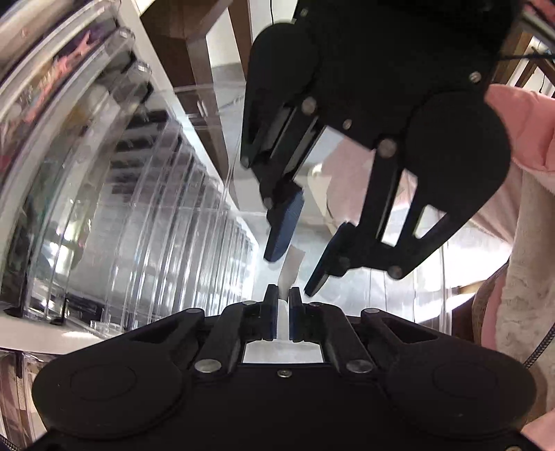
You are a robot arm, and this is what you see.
Report the depth value at the point at (75, 335).
5 inches
Report the depth value at the point at (389, 333).
3 inches
Report the depth value at the point at (291, 407).
2 inches
Report the depth value at the point at (73, 270).
6 inches
Report the depth value at the point at (449, 196).
4 inches
Report the depth value at the point at (184, 52).
10 inches
For this image, determine the depth of the point at (343, 116).
4 inches
